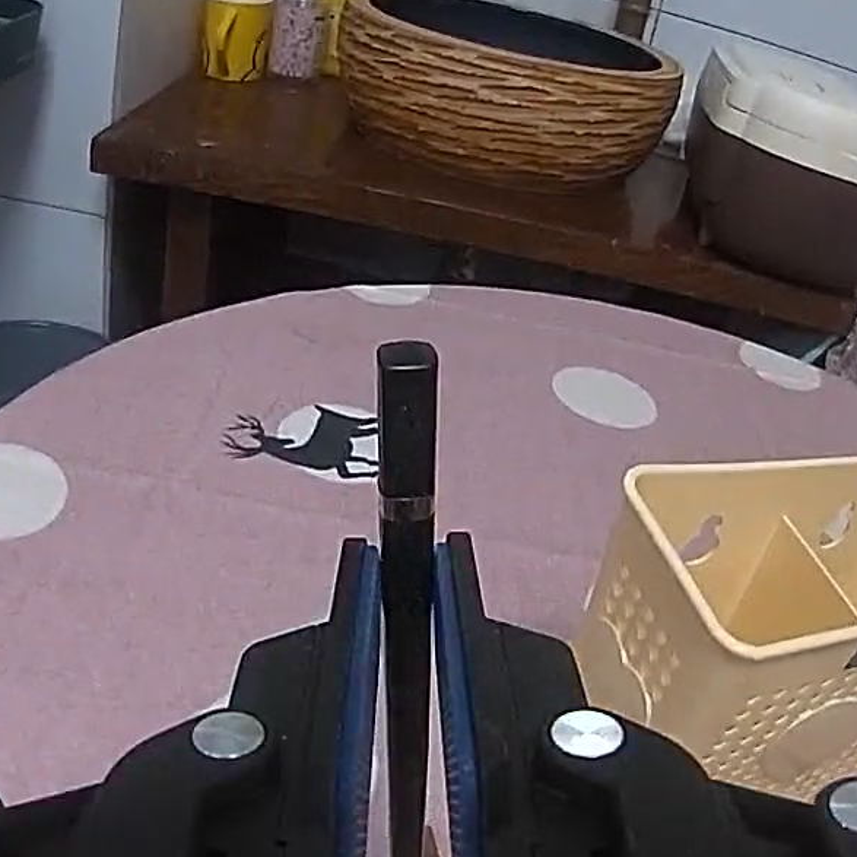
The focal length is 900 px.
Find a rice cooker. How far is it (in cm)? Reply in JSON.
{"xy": [806, 189], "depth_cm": 75.9}
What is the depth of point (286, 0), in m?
1.062
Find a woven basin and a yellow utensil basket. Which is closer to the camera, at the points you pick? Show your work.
Woven basin: at (481, 89), depth: about 81.4 cm
Yellow utensil basket: at (781, 616), depth: about 26.3 cm
Compare the depths: 26.3 < 81.4
Closer to the camera: yellow utensil basket
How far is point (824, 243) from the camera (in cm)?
79.0
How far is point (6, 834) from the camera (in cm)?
6.2
